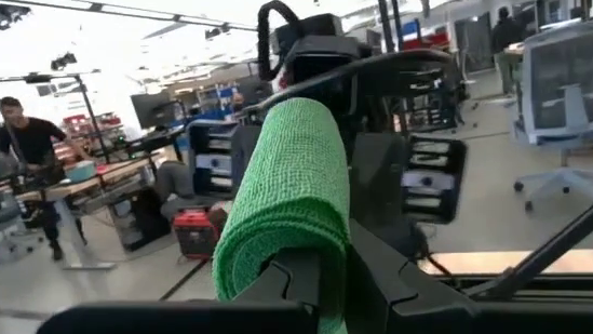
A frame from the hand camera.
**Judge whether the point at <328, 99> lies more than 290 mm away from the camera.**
no

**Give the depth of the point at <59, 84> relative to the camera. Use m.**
4.197 m

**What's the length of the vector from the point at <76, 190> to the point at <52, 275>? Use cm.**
97.9 cm

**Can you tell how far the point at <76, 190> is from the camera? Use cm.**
311.1 cm

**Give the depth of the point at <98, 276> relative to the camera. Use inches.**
122.6 in

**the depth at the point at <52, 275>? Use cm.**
338.0 cm

